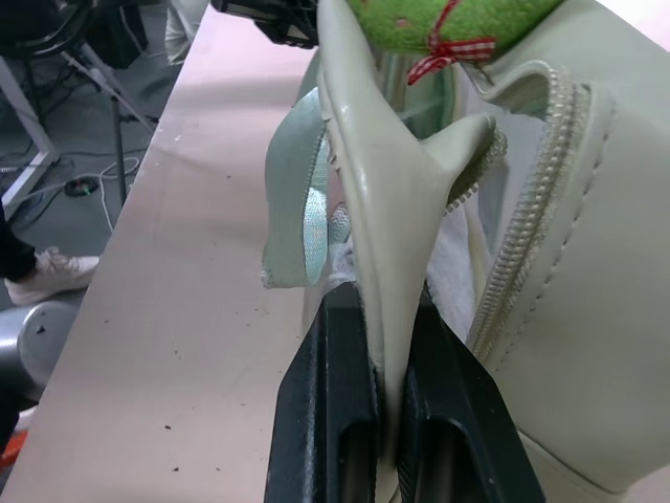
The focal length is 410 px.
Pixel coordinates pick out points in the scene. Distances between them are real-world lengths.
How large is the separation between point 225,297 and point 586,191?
205 mm

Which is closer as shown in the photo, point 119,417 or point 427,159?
point 427,159

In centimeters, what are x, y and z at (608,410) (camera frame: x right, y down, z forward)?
(5.5, 3.1, 8.1)

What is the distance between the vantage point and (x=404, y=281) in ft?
0.202

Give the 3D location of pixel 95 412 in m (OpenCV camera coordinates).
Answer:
(-0.117, 0.080, 0.205)

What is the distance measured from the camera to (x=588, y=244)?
71 mm

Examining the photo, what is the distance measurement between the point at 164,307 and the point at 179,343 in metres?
0.026

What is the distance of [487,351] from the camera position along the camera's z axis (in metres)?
0.084

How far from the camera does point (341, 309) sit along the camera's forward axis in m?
0.069

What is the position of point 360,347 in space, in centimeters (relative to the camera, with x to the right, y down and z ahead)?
(0.5, 1.4, 6.3)

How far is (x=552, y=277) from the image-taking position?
0.073 metres

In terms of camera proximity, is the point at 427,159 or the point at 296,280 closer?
the point at 427,159

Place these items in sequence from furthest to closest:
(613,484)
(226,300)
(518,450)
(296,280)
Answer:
(226,300)
(296,280)
(613,484)
(518,450)

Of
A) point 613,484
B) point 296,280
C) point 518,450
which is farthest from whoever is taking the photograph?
point 296,280

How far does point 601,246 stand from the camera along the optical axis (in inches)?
2.77

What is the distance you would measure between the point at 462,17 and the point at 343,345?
79mm

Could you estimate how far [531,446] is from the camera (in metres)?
0.091

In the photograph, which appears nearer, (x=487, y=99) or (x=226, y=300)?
(x=487, y=99)

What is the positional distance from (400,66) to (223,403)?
172mm

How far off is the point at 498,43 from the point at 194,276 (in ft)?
0.681

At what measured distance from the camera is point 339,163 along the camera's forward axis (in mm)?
68

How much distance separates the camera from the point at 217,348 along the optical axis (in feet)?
0.730

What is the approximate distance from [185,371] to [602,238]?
20.1 cm
